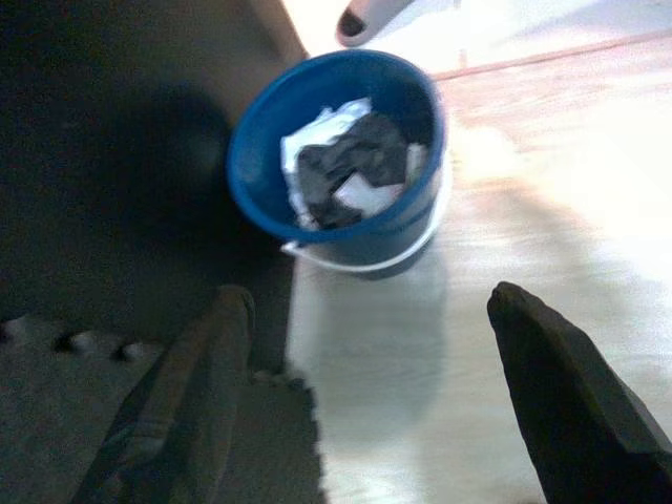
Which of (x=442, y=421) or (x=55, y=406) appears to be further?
(x=442, y=421)

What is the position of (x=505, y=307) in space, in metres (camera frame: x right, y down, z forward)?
(0.038, 0.013, 0.099)

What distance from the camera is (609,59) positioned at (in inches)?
29.77

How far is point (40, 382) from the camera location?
278mm

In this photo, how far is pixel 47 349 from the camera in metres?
0.291

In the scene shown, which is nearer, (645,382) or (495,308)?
(495,308)

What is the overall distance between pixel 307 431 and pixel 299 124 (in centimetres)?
46.5

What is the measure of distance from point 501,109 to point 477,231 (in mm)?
246

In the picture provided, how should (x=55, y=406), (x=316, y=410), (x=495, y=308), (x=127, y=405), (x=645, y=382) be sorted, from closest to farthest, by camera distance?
1. (x=127, y=405)
2. (x=495, y=308)
3. (x=55, y=406)
4. (x=645, y=382)
5. (x=316, y=410)

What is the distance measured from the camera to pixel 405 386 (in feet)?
2.149

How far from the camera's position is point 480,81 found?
81.7 centimetres

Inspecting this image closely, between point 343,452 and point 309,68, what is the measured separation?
0.573 metres

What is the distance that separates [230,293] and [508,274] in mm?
638

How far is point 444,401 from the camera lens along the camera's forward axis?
632 mm

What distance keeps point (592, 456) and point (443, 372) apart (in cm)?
61.2

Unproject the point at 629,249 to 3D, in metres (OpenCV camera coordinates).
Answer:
(0.429, -0.003, 0.633)

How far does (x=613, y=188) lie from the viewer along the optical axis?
2.205 ft

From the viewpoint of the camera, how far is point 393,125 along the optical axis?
633 mm

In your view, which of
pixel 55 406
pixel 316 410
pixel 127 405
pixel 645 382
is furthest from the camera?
pixel 316 410

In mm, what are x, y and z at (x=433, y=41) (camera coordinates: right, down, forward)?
(192, -435, 886)

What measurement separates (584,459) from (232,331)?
2.65 inches

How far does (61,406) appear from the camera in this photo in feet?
0.947
